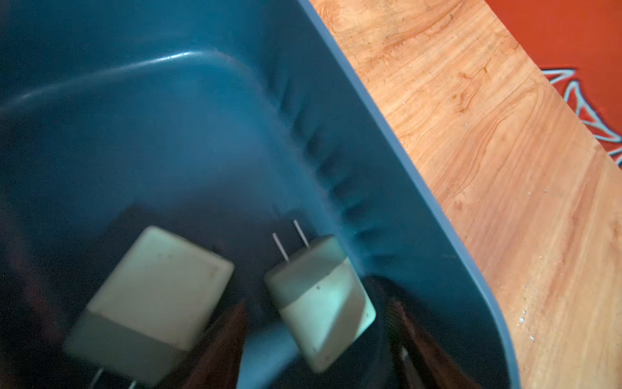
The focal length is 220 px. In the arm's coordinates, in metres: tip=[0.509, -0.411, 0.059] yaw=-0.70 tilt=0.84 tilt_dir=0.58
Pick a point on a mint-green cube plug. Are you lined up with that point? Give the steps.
Mint-green cube plug: pixel (323, 296)
Spot straight below the gripper: (311, 309)
Offset right in the picture ≈ 0.006 m
Offset up in the picture ≈ 0.005 m
Picture right, in the arm's axes = (cos(yaw), sin(yaw)) = (cos(-0.70), sin(-0.70)) = (0.765, -0.644)
Picture up, in the arm's axes = (-sin(yaw), cos(yaw)) = (0.644, 0.765)
Move = offset right × picture right + offset up × picture up = 0.006 × (0.765, -0.644) + 0.005 × (0.644, 0.765) = (0.008, 0.000) m
Target = tip + move = (0.509, -0.411) + (0.008, 0.000) = (0.517, -0.411) m
Distance to move = √(0.008² + 0.000²) = 0.008 m
Lined up (within 0.02 m)? 0.008 < 0.02, so yes
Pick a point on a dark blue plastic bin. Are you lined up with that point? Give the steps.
Dark blue plastic bin: pixel (303, 118)
Spot straight below the gripper: (311, 309)
Offset right in the picture ≈ -0.002 m
Offset up in the picture ≈ 0.100 m
Picture right, in the arm's axes = (cos(yaw), sin(yaw)) = (cos(-0.70), sin(-0.70)) = (0.765, -0.644)
Picture up, in the arm's axes = (-sin(yaw), cos(yaw)) = (0.644, 0.765)
Move = offset right × picture right + offset up × picture up = -0.002 × (0.765, -0.644) + 0.100 × (0.644, 0.765) = (0.063, 0.078) m
Target = tip + move = (0.509, -0.411) + (0.063, 0.078) = (0.572, -0.333) m
Distance to move = √(0.063² + 0.078²) = 0.100 m
Lined up (within 0.02 m)? 0.100 ≥ 0.02, so no
